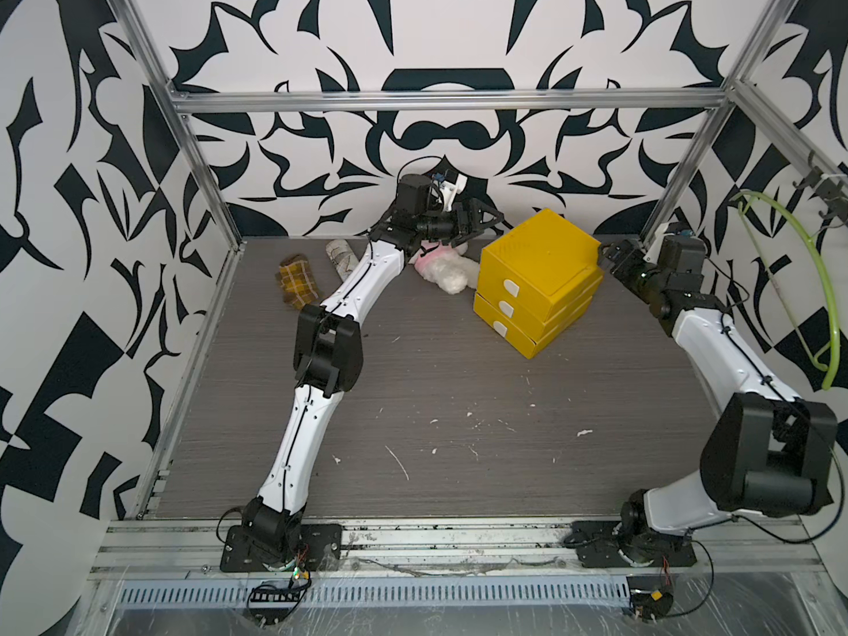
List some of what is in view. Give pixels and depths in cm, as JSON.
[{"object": "green cable loop", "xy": [832, 366], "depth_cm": 67.5}]
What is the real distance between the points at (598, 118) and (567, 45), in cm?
19.3
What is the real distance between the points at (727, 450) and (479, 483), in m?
0.472
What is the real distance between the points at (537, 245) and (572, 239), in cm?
7.7
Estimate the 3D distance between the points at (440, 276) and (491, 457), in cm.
40.2
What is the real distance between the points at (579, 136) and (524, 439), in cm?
70.5
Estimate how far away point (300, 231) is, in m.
1.252
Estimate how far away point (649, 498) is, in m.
0.657
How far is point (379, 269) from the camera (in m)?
0.719
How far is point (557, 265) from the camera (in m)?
0.877
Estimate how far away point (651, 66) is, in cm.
91.8
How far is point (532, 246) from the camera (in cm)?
91.5
